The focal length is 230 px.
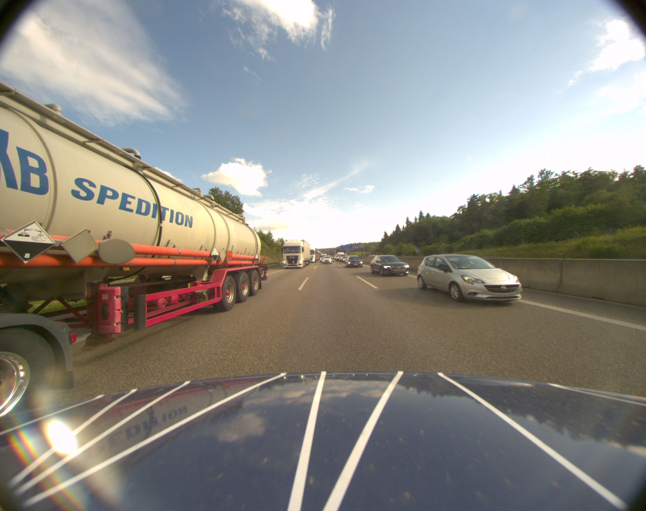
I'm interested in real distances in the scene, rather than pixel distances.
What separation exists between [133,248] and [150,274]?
19.3 inches

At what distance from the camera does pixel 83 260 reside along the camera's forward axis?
2.68 metres

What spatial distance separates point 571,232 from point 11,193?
170ft

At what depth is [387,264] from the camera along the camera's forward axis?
15.8 metres

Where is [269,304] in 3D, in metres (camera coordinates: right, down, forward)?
(-1.97, 1.67, 8.13)

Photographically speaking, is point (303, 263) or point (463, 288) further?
point (303, 263)

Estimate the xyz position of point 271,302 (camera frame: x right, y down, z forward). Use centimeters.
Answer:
(-199, 165, 848)

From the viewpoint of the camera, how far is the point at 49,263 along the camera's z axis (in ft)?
7.80

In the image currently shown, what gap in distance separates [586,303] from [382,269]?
973 cm

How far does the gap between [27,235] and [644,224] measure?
46.0m

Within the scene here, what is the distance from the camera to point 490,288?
632 cm

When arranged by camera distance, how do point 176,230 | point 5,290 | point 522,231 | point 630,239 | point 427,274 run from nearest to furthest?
point 5,290 → point 176,230 → point 427,274 → point 630,239 → point 522,231

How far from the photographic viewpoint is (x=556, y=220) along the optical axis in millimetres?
36882

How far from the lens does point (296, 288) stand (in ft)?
38.7

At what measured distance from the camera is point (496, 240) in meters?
48.3

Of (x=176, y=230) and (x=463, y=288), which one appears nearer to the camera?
(x=176, y=230)

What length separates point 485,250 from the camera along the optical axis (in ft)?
141

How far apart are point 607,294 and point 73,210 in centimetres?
1187

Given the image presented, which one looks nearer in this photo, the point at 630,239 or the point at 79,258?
the point at 79,258

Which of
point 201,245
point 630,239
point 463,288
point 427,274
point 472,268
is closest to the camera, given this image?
point 201,245

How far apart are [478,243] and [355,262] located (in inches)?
1604

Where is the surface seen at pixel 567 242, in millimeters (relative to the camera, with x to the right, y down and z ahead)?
(31776, -2014, 29647)

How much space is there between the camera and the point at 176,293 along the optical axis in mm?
7006
